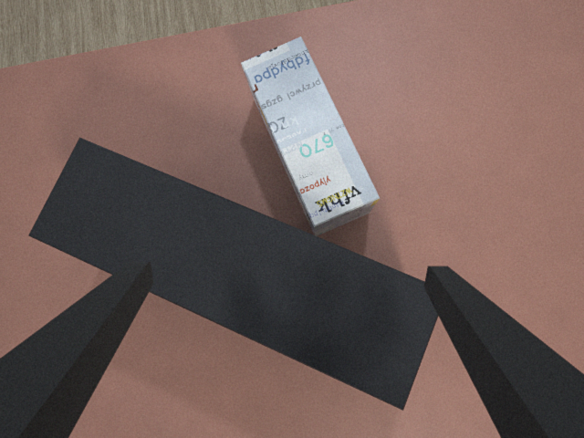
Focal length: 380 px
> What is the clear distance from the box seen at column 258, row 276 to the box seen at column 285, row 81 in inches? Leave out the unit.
0.3
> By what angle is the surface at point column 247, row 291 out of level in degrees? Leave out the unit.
0
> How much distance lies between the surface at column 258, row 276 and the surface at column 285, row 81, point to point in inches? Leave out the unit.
4.9
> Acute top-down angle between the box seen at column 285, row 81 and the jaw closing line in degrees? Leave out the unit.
66
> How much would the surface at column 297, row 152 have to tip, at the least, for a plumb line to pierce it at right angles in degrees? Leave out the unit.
0
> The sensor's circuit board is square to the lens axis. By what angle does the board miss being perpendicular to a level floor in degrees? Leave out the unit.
80
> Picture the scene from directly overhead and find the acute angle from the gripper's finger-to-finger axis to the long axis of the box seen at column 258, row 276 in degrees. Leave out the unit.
23
